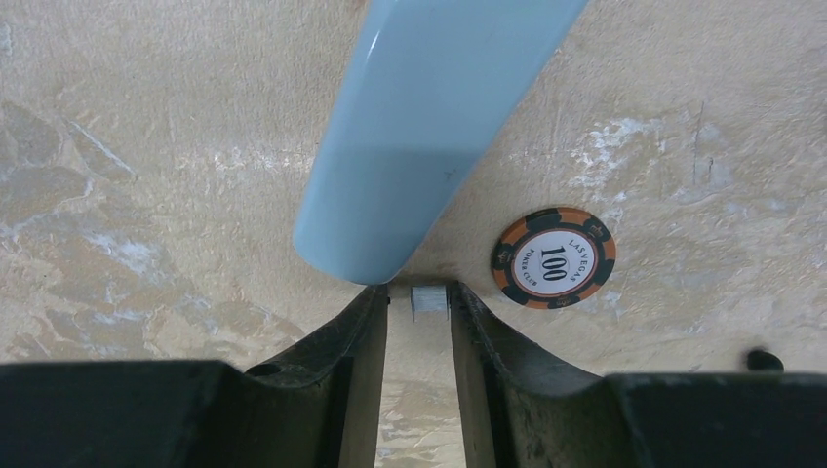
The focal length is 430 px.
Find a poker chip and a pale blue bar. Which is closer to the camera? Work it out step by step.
Poker chip: at (555, 251), depth ≈ 13.7 cm
Pale blue bar: at (449, 58), depth ≈ 6.3 cm
Compare the depths: 6.3 < 13.7
Answer: pale blue bar
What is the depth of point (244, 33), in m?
0.107
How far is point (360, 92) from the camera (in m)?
0.069
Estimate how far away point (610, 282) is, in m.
0.147
